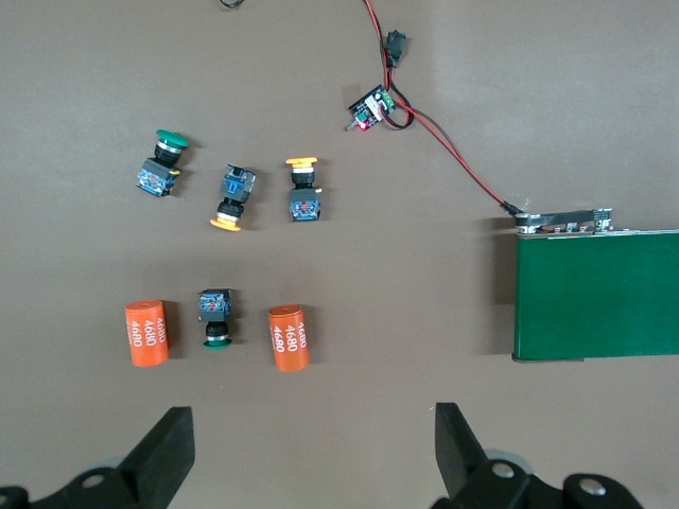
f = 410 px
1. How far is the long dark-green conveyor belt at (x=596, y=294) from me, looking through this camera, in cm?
47.6 cm or so.
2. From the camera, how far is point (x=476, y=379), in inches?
It's roughly 22.7 in from the lens.
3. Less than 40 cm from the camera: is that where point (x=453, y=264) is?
no
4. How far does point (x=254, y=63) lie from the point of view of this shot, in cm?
Estimated at 50.7 cm.
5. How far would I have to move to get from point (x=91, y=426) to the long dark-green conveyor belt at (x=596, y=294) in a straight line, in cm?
My estimate is 72.1 cm.
